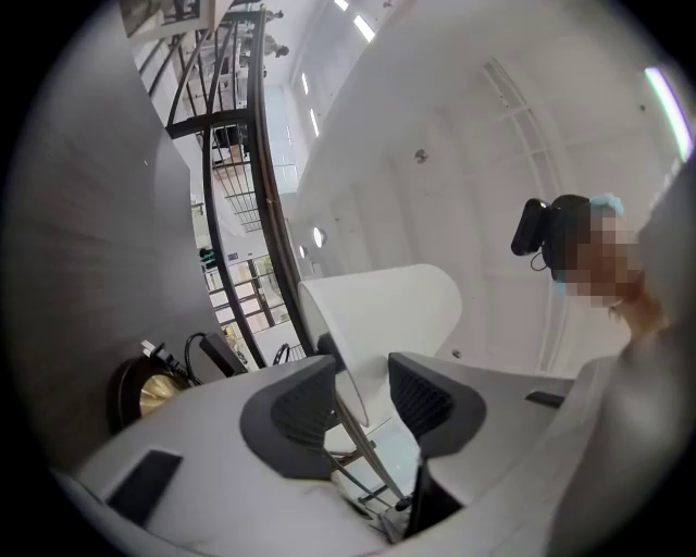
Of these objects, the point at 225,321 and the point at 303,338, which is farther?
the point at 225,321

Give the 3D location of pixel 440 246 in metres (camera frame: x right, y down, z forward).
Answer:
(1.422, -0.498, 2.533)

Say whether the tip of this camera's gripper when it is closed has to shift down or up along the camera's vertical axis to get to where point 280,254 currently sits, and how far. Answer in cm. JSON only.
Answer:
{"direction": "up", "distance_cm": 12.3}

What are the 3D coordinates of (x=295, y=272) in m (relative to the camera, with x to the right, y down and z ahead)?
(-0.196, -0.012, 0.514)

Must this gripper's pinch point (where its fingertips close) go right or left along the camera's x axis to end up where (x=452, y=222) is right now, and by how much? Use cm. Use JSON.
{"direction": "right", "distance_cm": 146.6}

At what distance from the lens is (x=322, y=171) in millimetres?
3109

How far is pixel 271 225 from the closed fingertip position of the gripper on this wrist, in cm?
50.5

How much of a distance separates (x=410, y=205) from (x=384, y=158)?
1.13m

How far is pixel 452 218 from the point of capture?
2.18 m

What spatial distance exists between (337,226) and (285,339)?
473.4cm

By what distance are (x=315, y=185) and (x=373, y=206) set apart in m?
1.50

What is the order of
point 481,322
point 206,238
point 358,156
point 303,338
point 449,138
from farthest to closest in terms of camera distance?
point 206,238 → point 358,156 → point 481,322 → point 449,138 → point 303,338

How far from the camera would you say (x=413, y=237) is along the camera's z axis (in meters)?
2.98

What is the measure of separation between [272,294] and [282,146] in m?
5.36

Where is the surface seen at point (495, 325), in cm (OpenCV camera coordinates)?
(214.6, 76.4, 201.2)

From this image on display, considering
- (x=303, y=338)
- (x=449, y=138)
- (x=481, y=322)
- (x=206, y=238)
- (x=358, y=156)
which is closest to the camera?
(x=303, y=338)

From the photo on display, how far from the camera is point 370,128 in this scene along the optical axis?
2150 mm

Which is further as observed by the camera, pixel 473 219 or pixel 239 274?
pixel 239 274

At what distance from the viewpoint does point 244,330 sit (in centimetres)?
45.2

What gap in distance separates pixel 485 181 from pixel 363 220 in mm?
2836

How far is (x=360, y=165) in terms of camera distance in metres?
3.21

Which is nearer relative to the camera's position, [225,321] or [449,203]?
[449,203]

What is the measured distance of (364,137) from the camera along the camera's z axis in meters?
2.34

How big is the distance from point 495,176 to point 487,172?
0.11 meters

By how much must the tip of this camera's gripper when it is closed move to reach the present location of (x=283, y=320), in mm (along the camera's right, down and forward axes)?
(-3018, 1790, 6262)

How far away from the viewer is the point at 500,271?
1791 mm

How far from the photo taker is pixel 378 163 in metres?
2.97
